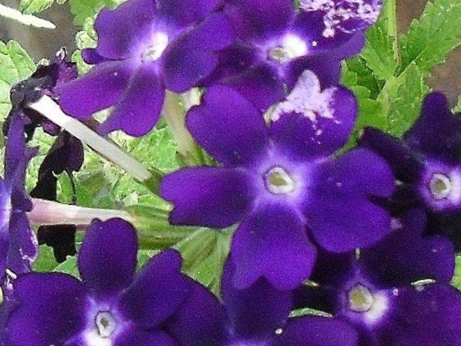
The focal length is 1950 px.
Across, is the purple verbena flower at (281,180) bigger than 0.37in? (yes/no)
Yes
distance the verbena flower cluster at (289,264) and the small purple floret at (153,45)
Roughly 1.2in
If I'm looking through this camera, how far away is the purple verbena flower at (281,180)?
Roughly 7.8in
